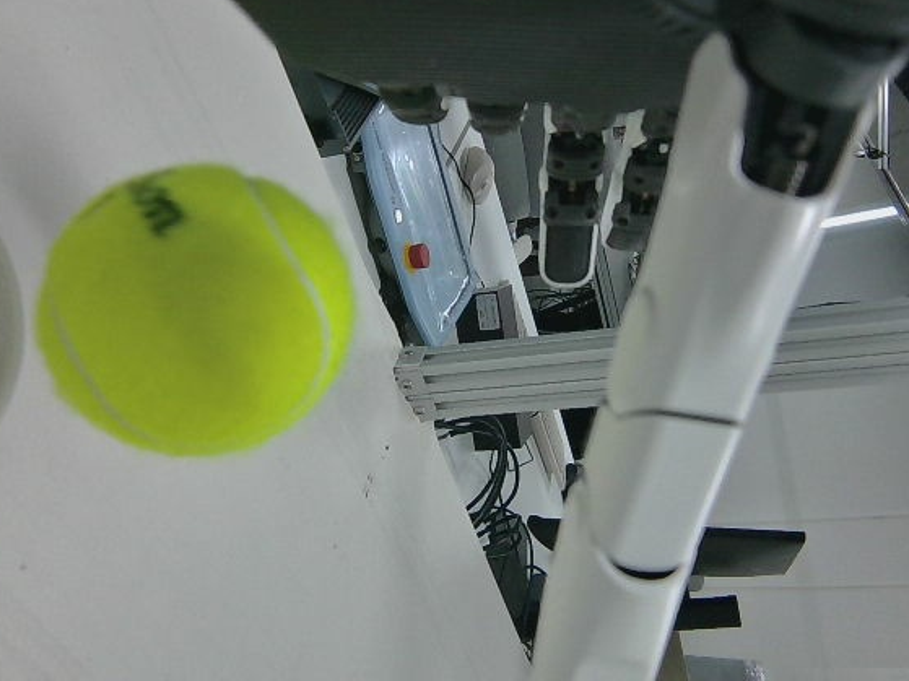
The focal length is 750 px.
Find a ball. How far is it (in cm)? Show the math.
Position in the image: (223, 348)
Edges: (46, 272), (347, 348)
Apparent span = √((347 − 46)² + (348 − 272)²) = 310 px
Physical span ≈ 9.1 cm
Distance from the camera = focal length × physical span / apparent span = 750 × 9.1 / 310 = 22.0 cm
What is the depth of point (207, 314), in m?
0.21
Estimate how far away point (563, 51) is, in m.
0.10
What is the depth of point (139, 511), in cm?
36.7
